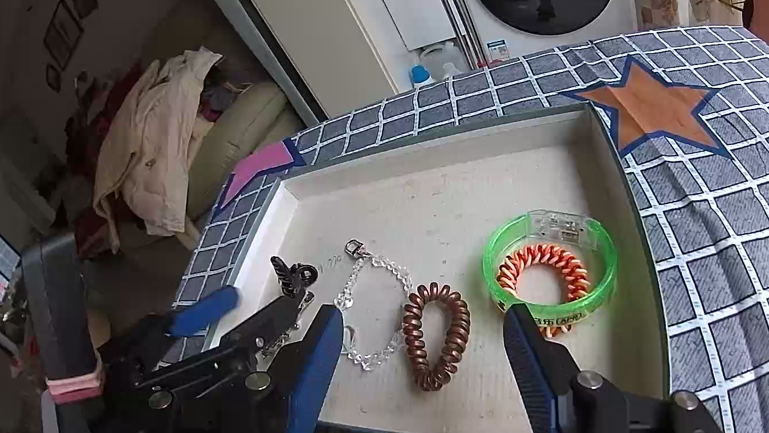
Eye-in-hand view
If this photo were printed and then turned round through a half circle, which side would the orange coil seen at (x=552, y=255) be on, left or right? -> left
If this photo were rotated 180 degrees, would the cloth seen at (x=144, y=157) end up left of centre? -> no
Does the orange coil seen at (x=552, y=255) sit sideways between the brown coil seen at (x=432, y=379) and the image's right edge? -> yes
